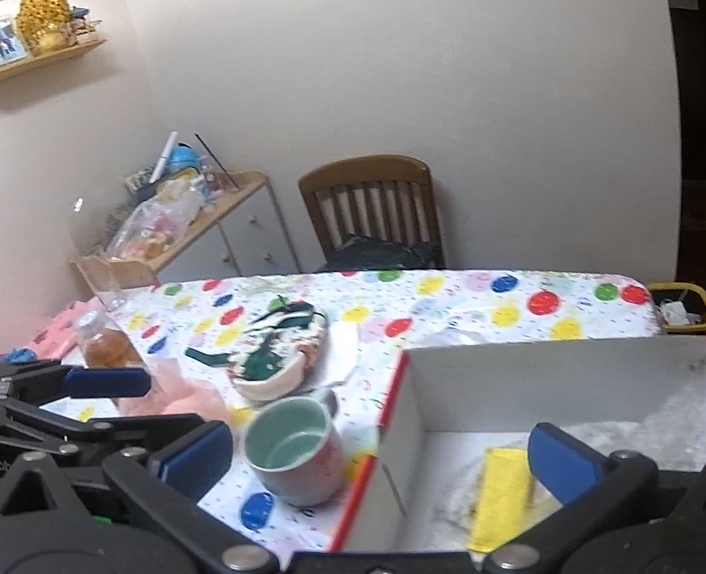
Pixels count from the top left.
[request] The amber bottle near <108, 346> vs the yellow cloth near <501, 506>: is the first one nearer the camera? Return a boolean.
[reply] False
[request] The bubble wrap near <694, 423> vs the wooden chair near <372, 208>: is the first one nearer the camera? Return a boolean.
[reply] True
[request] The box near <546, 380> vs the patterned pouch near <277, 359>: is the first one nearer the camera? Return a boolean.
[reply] True
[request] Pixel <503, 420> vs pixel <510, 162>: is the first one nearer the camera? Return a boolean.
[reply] True
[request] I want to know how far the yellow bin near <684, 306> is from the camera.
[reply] 44.2 inches.
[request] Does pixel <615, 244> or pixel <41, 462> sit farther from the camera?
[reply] Pixel <615, 244>.
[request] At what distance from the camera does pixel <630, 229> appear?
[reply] 45.5 inches.
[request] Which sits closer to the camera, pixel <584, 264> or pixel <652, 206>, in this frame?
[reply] Pixel <652, 206>.
